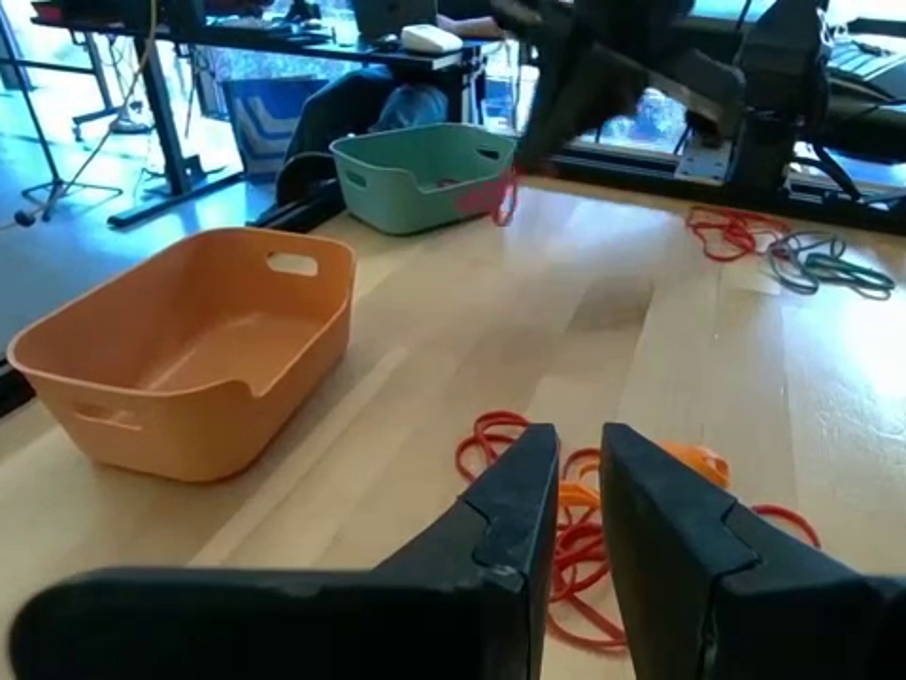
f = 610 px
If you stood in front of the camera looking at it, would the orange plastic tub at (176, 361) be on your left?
no

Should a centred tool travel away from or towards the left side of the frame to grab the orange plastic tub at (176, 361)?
towards

